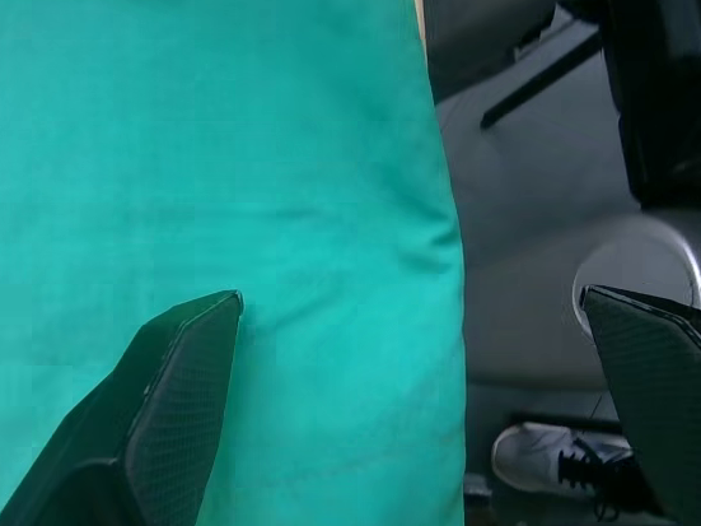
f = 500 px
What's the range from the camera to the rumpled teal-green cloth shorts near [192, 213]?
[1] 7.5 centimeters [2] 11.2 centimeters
[2]
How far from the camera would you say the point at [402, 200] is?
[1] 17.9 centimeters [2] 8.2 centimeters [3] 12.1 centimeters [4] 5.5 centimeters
[3]
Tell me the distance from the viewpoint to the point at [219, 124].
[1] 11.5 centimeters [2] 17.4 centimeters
[1]
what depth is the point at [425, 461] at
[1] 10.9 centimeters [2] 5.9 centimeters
[1]
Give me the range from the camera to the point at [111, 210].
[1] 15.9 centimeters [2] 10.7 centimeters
[2]
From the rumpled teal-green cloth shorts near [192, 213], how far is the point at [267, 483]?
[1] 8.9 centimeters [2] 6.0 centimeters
[2]
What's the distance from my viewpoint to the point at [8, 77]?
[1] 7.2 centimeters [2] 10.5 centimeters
[2]
